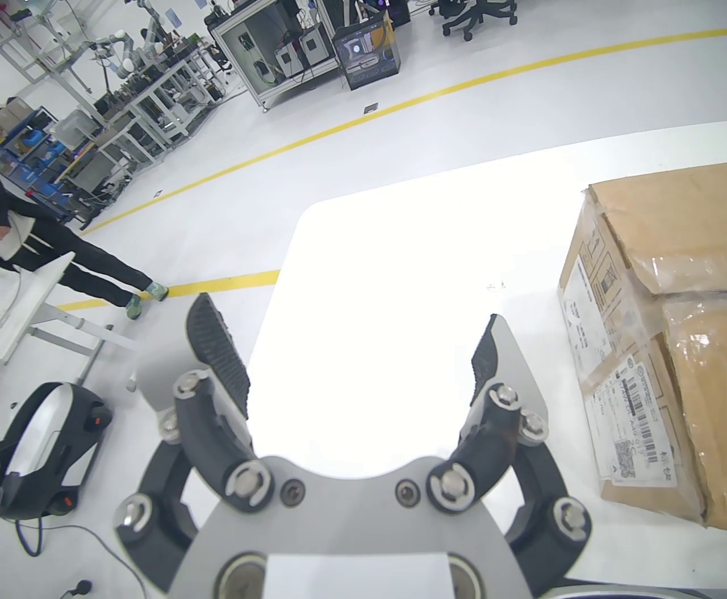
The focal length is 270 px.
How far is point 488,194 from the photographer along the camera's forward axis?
18.18 inches

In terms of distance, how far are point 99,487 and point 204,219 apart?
6.229 feet

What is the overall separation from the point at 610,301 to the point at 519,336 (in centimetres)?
13.7

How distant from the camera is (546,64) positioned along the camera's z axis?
5.024ft

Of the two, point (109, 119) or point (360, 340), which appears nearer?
point (360, 340)

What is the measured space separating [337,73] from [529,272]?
333.5cm

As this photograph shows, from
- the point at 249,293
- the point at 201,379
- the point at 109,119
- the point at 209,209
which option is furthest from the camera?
the point at 109,119

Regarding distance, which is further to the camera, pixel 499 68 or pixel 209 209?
pixel 209 209

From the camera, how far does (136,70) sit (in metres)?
3.289

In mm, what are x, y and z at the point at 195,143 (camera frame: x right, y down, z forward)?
(-2141, -2122, 3513)

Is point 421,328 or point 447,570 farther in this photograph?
point 421,328

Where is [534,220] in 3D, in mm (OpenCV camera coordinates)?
(273, -124, 404)

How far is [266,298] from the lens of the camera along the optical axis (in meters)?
1.437

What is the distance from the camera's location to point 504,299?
365 mm

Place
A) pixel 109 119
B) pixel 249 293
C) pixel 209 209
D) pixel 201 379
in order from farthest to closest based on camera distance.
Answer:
pixel 109 119 → pixel 209 209 → pixel 249 293 → pixel 201 379

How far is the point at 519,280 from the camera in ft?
1.210

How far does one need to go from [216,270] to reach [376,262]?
1.600 metres

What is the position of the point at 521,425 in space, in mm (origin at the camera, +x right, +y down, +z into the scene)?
(51, 38, 81)

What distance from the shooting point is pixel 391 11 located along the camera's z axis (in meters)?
2.590

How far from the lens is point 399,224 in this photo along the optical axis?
20.18 inches

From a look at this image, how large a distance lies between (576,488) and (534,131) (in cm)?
165.1

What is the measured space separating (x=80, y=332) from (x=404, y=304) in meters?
2.775

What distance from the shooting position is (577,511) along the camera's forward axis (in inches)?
2.46
